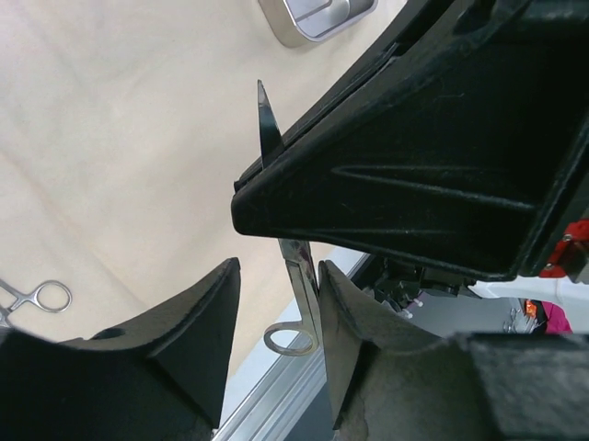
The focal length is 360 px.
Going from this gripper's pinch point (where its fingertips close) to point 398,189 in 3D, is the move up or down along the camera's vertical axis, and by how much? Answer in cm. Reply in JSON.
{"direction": "up", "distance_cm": 2.6}

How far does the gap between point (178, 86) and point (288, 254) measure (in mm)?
294

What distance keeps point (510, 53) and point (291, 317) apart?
0.41 metres

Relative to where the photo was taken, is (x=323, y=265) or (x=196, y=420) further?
(x=323, y=265)

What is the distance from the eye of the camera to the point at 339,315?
87mm

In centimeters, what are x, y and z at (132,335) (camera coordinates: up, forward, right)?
(-2.2, 7.1, -3.2)

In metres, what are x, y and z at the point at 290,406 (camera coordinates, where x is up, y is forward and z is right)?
(-0.232, 0.458, -0.003)

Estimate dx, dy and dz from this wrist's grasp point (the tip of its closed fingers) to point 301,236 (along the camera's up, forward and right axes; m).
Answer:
(0.014, -0.040, 0.008)

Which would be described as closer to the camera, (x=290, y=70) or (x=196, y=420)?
(x=196, y=420)

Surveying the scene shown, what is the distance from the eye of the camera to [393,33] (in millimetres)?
97

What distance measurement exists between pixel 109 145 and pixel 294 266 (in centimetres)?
26.6

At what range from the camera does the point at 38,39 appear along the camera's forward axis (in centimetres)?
28.7

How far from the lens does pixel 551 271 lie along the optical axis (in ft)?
0.31

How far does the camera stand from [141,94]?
335 millimetres

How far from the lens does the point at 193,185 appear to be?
36.8cm

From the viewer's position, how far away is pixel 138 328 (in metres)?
0.08

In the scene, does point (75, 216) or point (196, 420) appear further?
point (75, 216)

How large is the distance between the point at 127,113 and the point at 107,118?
0.02 m

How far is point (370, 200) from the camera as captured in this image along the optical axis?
0.325ft

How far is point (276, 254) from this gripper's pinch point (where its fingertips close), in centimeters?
28.5

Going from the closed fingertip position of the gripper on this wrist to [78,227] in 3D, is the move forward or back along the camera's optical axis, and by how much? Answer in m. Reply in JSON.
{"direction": "forward", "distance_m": 0.159}

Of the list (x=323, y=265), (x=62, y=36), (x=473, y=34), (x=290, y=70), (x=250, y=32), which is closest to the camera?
(x=473, y=34)

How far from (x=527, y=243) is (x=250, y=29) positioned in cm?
39.7

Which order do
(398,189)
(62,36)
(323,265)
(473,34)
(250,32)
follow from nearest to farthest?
1. (473,34)
2. (398,189)
3. (323,265)
4. (62,36)
5. (250,32)

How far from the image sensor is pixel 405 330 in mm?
77

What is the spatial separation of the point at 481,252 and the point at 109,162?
1.037 ft

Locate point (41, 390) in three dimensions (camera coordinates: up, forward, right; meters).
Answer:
(-0.017, 0.037, -0.026)
